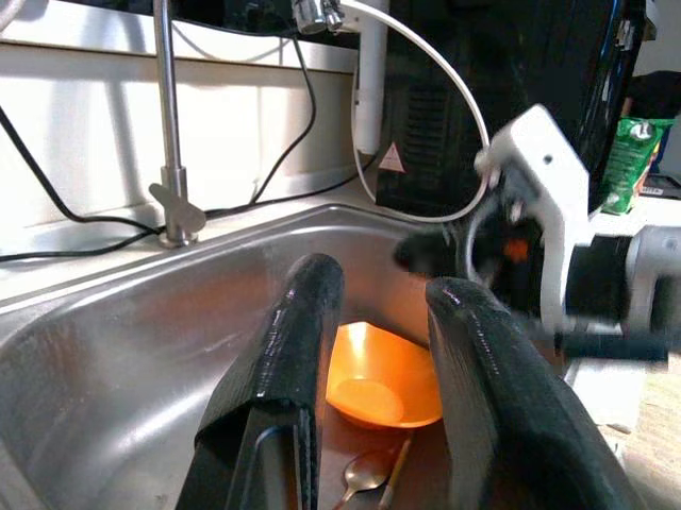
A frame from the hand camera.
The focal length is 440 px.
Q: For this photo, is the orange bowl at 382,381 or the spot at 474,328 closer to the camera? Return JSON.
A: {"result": "spot at 474,328"}
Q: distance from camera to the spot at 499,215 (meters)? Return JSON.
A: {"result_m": 0.226}
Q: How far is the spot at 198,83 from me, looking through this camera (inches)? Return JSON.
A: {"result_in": 21.4}
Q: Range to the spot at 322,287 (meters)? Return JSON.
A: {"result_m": 0.088}
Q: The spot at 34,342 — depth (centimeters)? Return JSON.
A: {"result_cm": 35.0}
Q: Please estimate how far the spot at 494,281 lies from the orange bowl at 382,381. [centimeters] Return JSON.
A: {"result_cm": 37.7}
